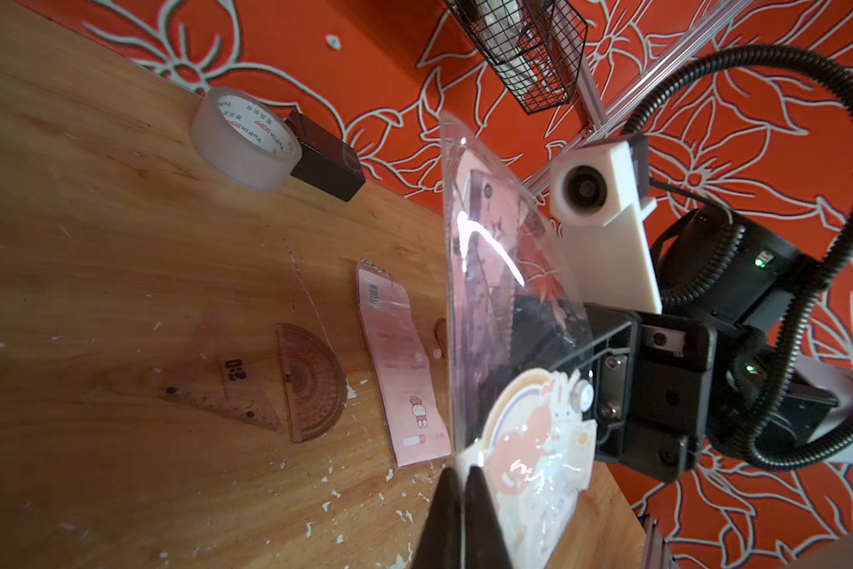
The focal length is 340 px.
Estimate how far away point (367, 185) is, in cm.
58.9
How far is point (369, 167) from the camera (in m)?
0.632
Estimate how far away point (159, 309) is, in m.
0.236
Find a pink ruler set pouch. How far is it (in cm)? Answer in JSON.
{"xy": [415, 424], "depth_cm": 34.6}
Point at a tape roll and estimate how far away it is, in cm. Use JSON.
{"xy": [244, 141], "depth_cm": 33.9}
